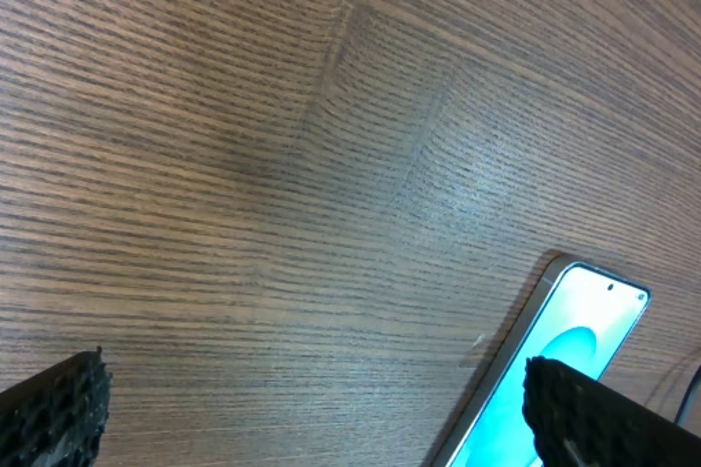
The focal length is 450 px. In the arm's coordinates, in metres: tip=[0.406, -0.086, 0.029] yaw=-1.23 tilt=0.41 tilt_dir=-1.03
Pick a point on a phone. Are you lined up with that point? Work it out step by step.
Phone: at (586, 307)
Where the gripper would land: (264, 285)
Gap right in the picture ≈ 0.138 m
Gap up in the picture ≈ -0.037 m
Picture right, in the arm's axes = (cos(yaw), sin(yaw)) = (cos(-1.23), sin(-1.23)) = (0.334, -0.942)
Picture up, in the arm's axes = (-sin(yaw), cos(yaw)) = (0.942, 0.334)
Move = gap right · picture right + gap up · picture up = 0.138 · (0.334, -0.942) + (-0.037) · (0.942, 0.334) = (0.011, -0.142) m
Target = tip + move = (0.406, -0.086) + (0.011, -0.142) = (0.417, -0.228) m
Distance to move = √(0.011² + (-0.142)²) = 0.142 m
Lined up (within 0.02 m)? 0.142 ≥ 0.02, so no
